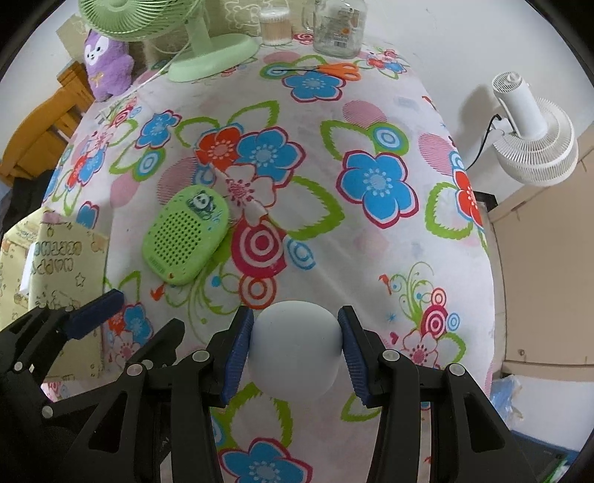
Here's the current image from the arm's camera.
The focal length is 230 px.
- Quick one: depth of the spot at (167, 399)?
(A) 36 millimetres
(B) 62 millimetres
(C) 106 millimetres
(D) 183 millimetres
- (B) 62 millimetres
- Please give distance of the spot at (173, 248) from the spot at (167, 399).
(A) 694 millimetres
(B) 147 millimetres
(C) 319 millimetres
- (B) 147 millimetres
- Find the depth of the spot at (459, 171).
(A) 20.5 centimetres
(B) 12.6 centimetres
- (A) 20.5 centimetres
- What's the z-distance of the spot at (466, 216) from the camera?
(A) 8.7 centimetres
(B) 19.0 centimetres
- (B) 19.0 centimetres
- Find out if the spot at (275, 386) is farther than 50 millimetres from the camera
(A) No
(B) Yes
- (B) Yes
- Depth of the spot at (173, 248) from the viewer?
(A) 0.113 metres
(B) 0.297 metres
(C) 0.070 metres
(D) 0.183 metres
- (D) 0.183 metres
